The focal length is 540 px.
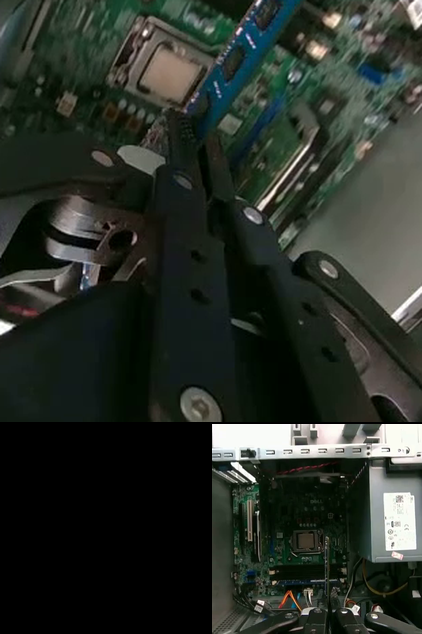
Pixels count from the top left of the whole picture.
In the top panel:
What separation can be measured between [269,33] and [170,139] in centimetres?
4.0

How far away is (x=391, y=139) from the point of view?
15.46 inches

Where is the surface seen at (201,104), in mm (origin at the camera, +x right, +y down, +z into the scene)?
(-3, -32, 162)

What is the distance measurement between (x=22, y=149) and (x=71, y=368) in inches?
1.95

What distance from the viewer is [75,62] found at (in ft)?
1.154

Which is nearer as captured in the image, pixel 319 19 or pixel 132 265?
pixel 132 265

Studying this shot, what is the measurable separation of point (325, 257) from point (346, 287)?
0.40 inches

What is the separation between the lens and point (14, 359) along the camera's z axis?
67mm

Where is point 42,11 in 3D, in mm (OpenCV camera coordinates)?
(-109, -130, 334)

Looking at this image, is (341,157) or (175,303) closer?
(175,303)

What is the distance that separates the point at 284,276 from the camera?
106 millimetres

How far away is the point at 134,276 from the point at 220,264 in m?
0.016

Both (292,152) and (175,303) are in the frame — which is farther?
(292,152)

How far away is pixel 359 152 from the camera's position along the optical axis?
0.405 m

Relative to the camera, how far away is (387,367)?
10.9 centimetres

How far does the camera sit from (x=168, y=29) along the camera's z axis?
1.118 ft

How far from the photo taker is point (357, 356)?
0.113 meters
